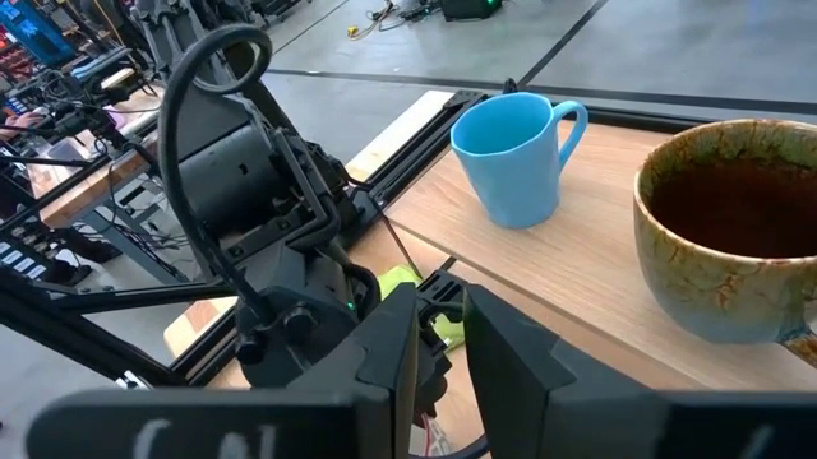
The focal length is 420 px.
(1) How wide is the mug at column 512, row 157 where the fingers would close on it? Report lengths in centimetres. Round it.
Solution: 10 cm
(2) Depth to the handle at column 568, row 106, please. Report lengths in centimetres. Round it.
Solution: 35 cm
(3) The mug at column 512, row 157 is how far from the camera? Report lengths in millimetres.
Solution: 326 mm
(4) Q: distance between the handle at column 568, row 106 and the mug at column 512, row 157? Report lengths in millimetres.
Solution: 76 mm
